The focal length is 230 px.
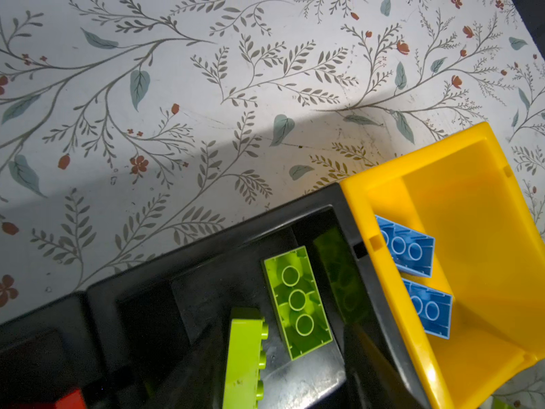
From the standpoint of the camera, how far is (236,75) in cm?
20.3

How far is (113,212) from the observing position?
167 millimetres

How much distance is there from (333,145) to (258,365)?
6.77 inches

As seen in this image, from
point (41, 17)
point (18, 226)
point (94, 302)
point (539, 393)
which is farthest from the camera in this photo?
point (539, 393)

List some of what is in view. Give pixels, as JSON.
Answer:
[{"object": "lime brick", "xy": [244, 357]}]

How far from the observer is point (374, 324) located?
0.11 meters

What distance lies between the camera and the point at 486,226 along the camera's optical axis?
0.506 ft

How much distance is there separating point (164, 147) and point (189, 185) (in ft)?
0.11

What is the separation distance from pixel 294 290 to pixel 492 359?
0.492 feet

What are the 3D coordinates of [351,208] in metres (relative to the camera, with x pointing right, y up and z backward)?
(0.041, -0.002, -0.117)

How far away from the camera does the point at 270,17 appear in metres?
0.22

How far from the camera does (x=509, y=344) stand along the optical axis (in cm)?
16.2

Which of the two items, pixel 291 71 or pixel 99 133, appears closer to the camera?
pixel 99 133

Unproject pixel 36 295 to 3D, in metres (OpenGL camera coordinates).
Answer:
(-0.150, -0.054, -0.151)

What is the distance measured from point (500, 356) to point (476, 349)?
1.3 cm

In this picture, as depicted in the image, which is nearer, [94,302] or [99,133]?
[94,302]

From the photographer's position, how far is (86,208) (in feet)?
0.54

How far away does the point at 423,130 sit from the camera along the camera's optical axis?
0.23 metres
